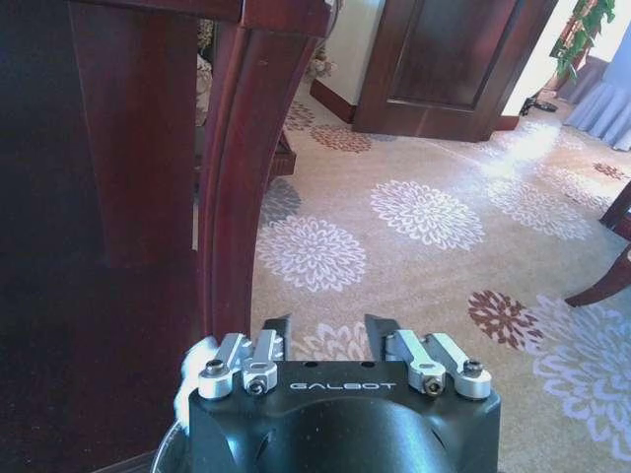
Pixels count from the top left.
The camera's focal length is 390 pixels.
Please tell me the depth of point (x=608, y=375) as seen from the camera. approximately 983 millimeters
the depth at point (x=227, y=103)? approximately 327 millimeters
Point (x=279, y=162) or point (x=507, y=367): which one is nearer the camera? point (x=507, y=367)
Which has the lower depth value, point (x=358, y=193) or point (x=359, y=351)? point (x=359, y=351)
Report the point-to-point distance between point (x=227, y=103) and point (x=608, y=375). approximately 1161 millimeters
